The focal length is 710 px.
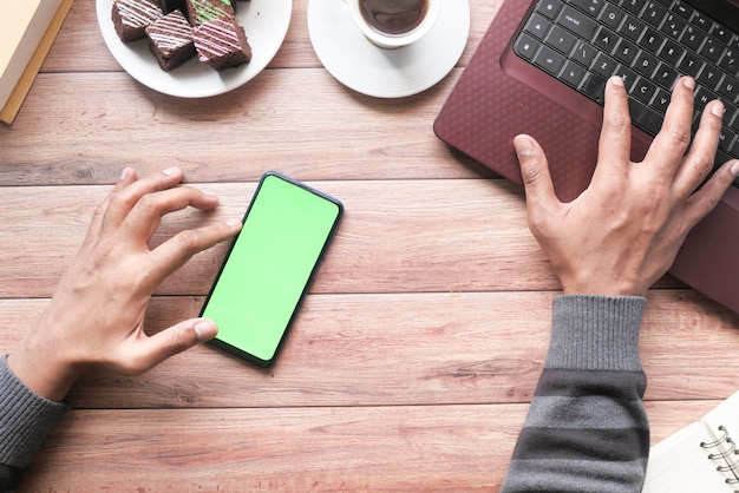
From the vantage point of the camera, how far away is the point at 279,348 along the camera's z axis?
91 cm

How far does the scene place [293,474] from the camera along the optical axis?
0.91 meters

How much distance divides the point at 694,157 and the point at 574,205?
0.15 m

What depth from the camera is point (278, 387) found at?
91cm

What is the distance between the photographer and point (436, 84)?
92 centimetres

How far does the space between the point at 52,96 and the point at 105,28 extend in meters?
0.12

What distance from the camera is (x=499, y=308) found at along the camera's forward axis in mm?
920

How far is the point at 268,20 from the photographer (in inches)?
35.3

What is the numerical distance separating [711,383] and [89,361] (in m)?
0.79

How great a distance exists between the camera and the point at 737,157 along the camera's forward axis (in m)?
0.87

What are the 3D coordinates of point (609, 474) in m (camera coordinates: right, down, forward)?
(0.28, 0.27, 0.83)

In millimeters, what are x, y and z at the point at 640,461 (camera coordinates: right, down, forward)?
(327, 260, 854)

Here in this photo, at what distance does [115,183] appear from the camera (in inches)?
36.5

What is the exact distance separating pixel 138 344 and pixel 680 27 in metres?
0.76

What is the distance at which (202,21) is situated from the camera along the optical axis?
87cm

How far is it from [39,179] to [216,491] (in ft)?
1.53

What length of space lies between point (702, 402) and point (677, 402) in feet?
0.11

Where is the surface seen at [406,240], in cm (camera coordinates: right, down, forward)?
(5, -1, 92)
